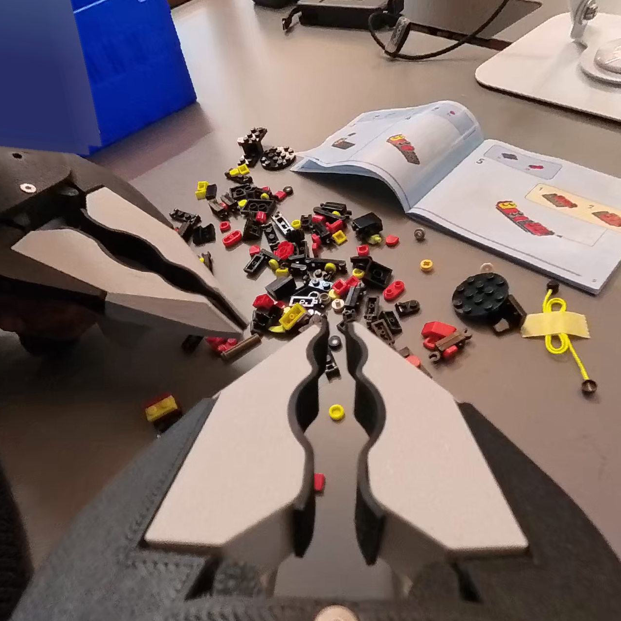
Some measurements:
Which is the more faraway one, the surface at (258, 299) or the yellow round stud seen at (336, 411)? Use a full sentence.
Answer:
When the surface at (258, 299) and the yellow round stud seen at (336, 411) are compared by camera distance, the farther is the surface at (258, 299).
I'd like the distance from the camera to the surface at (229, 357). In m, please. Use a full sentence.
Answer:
The distance between the lens and the surface at (229, 357) is 0.24 m.
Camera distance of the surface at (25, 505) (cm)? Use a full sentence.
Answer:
The camera is separated from the surface at (25, 505) by 21 cm.
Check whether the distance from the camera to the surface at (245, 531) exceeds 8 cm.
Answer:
no
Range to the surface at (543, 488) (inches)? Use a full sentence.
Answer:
In camera coordinates, the surface at (543, 488) has a depth of 3 in.
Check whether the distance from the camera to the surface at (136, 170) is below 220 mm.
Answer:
no
